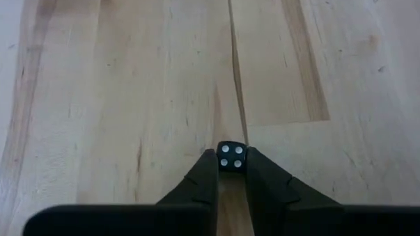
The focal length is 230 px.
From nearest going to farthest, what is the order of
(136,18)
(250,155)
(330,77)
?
(250,155), (330,77), (136,18)

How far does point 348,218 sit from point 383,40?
136 mm

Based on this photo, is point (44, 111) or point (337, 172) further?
point (44, 111)

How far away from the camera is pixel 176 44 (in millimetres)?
137

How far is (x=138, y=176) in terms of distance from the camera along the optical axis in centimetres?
11.3

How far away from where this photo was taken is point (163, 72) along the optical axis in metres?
0.131

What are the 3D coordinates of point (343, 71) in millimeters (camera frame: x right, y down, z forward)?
(74, -26, 124)

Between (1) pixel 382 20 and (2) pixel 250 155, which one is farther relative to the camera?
(1) pixel 382 20

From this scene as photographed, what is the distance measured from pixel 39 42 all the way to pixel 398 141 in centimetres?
21.5

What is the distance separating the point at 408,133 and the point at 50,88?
19.6 centimetres

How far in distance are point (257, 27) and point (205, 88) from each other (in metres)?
0.051

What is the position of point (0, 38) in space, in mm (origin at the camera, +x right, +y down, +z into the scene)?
(-136, -52, 146)

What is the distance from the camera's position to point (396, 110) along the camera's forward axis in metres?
0.115

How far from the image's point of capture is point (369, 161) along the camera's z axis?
108mm

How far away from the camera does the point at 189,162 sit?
0.373 ft

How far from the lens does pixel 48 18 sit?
5.88 inches

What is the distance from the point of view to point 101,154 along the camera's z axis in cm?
11.8

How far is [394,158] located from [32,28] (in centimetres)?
22.5

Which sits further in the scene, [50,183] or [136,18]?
[136,18]

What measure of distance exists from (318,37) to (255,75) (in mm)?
45

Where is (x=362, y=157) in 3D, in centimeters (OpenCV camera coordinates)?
(7.4, 1.9, 10.9)

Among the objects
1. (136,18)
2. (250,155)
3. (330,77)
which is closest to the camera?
(250,155)

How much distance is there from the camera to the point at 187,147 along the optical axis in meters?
0.116
